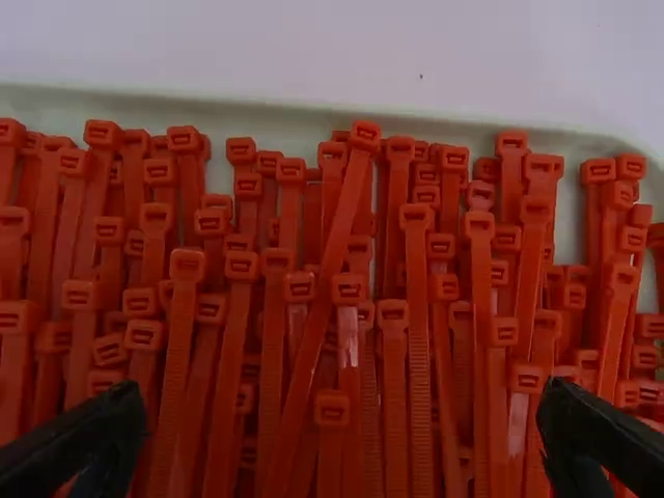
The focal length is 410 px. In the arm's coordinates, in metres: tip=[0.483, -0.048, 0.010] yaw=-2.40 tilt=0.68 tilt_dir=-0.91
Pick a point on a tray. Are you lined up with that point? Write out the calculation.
Tray: at (292, 130)
Going straight down, the gripper lands at: (340, 394)
Offset right in the picture ~ -0.016 m
Offset up in the picture ~ 0.084 m
Picture right, in the arm's axes = (cos(yaw), sin(yaw)) = (cos(-2.40), sin(-2.40)) = (-0.737, -0.675)
Picture up, in the arm's axes = (-sin(yaw), cos(yaw)) = (0.675, -0.737)
Move = offset right * picture right + offset up * picture up = -0.016 * (-0.737, -0.675) + 0.084 * (0.675, -0.737) = (0.068, -0.051) m
Goal = tip + move = (0.483, -0.048) + (0.068, -0.051) = (0.551, -0.099) m
Length of the move = sqrt(0.068**2 + (-0.051)**2) = 0.085 m
Lined up (within 0.02 m)? 0.085 >= 0.02, so no
